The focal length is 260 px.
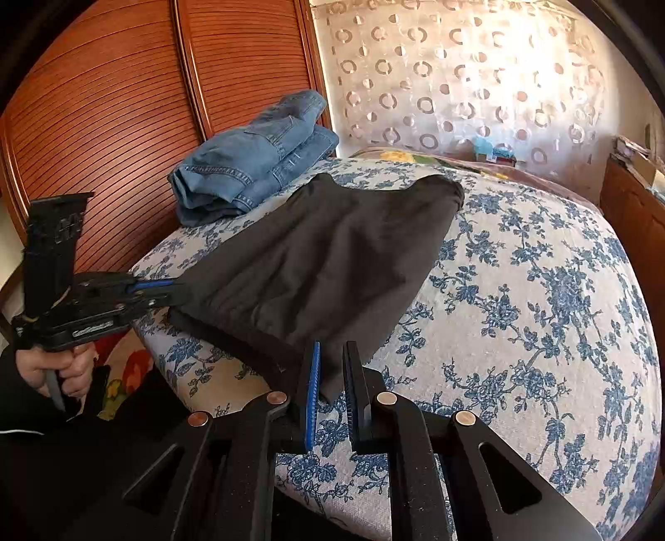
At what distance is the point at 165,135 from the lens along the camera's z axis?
2.022 ft

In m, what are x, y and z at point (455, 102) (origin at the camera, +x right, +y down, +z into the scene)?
(0.931, -1.347, 1.386)

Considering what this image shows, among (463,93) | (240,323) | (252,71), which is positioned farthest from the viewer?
(463,93)

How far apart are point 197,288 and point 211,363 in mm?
71

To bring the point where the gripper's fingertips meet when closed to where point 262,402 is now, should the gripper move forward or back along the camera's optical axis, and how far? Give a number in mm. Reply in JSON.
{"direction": "back", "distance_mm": 55}

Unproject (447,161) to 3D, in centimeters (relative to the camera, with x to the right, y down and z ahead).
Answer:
(60.9, -63.3, 112.6)

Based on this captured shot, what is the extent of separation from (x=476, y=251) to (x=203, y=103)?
3.059ft

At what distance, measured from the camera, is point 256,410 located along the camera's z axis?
70mm

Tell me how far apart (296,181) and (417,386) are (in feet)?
1.238

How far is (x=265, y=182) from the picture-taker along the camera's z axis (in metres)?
0.347

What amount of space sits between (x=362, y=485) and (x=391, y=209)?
250 mm

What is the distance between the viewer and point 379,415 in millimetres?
72

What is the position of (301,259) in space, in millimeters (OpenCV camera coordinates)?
(-26, -21, 225)

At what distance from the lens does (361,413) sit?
7.1 centimetres

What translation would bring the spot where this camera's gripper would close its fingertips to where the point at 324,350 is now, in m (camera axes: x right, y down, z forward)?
(-0.004, 0.003, 0.022)

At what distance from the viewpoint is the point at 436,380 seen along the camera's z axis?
14.0cm

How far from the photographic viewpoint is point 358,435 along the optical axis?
0.065 meters

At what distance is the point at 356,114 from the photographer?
1.863 m

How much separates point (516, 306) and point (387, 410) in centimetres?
16.2

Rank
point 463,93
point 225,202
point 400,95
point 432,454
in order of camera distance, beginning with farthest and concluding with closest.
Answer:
point 400,95 > point 463,93 > point 225,202 > point 432,454

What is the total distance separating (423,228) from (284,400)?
199mm

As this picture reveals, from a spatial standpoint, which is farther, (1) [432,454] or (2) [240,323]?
(2) [240,323]

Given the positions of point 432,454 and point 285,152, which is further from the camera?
point 285,152

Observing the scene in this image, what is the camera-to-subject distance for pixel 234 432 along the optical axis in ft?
0.214

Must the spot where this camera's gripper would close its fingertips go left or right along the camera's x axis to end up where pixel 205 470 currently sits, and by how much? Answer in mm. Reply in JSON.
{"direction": "left", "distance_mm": 35}

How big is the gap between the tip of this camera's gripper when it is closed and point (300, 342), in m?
0.036

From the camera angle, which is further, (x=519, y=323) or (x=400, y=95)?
(x=400, y=95)
